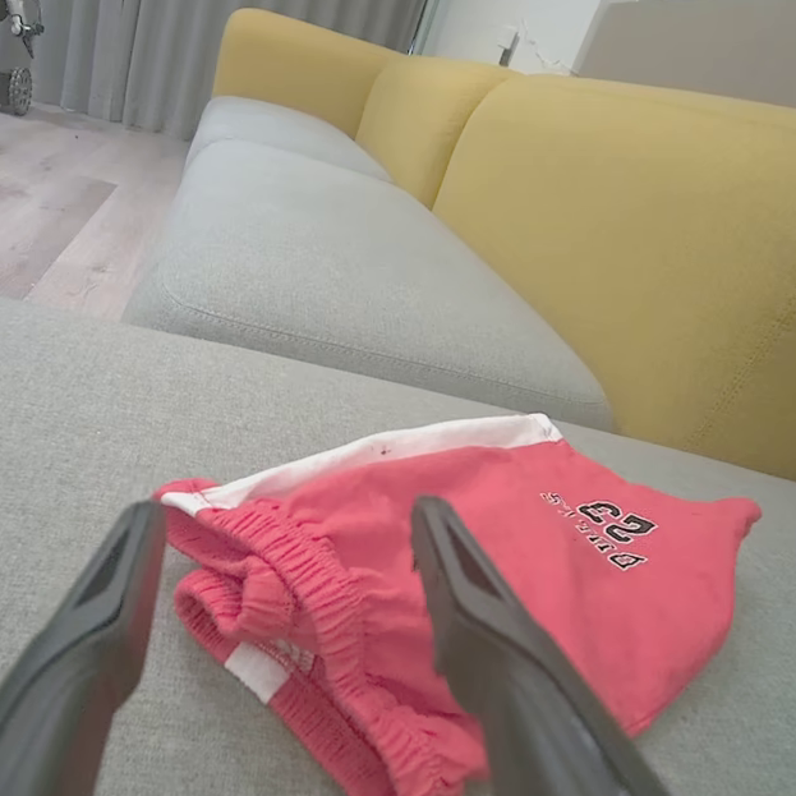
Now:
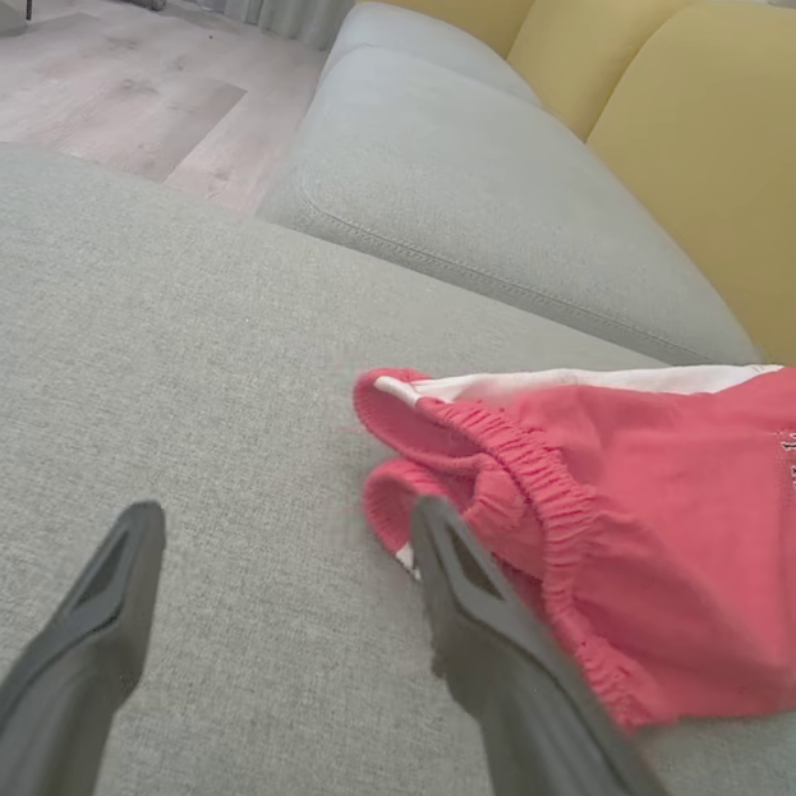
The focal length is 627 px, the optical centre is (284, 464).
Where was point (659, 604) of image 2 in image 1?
hidden
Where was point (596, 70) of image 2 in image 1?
[432, 144]
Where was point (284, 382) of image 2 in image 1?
[136, 492]
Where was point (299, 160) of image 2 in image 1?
[160, 256]
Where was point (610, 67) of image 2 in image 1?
[443, 140]
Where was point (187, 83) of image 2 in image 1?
[56, 183]
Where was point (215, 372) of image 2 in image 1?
[65, 492]
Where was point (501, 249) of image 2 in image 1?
[356, 322]
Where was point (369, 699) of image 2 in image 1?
out of view
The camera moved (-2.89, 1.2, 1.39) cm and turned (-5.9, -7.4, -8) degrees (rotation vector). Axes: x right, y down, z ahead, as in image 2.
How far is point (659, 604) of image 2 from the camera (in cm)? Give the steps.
Same point in image 1: hidden, so can't triangulate
Depth by eye ~ 18.7 cm
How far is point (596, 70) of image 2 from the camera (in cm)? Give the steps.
Same point in image 1: (432, 144)
Lens distortion: too large to triangulate
Depth by eye ~ 144.9 cm
